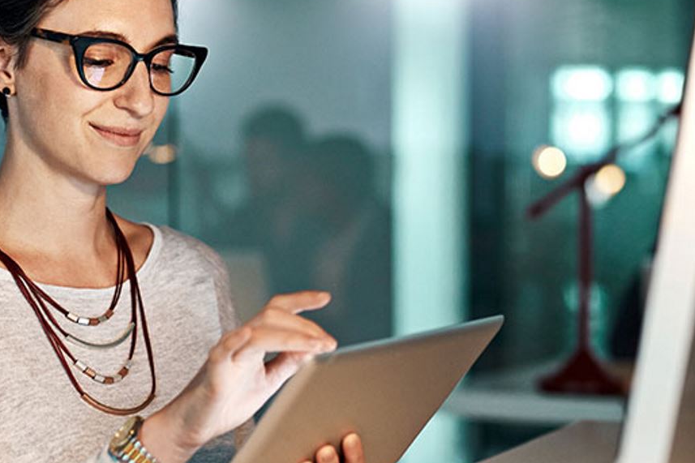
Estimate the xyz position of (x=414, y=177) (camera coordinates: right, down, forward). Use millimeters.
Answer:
(250, -199, 4583)

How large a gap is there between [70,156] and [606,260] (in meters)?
3.92

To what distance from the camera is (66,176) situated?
141cm

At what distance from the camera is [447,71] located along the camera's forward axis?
483 centimetres

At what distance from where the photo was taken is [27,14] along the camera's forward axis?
4.43 ft

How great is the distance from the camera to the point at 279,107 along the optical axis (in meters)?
3.67

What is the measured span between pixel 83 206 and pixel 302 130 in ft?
7.87

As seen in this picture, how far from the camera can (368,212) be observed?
167 inches

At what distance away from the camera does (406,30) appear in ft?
14.9

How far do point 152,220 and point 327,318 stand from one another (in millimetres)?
1048

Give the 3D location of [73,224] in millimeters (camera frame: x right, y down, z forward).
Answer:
(-326, -9, 1450)

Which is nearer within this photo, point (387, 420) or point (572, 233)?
point (387, 420)

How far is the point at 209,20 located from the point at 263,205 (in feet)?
1.94

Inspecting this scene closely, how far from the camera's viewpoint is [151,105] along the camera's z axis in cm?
136

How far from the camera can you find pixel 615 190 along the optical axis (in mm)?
4843

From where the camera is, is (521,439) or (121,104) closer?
(121,104)

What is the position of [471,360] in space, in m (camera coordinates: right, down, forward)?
(0.12, 0.12, 1.18)

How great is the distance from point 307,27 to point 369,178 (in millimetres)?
662

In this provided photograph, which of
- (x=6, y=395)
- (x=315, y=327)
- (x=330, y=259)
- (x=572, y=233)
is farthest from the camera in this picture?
(x=572, y=233)

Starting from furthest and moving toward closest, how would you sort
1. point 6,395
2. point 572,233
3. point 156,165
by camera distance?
1. point 572,233
2. point 156,165
3. point 6,395

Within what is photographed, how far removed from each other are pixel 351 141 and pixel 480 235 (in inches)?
42.3

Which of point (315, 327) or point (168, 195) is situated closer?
point (315, 327)

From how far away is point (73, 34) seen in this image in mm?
1337
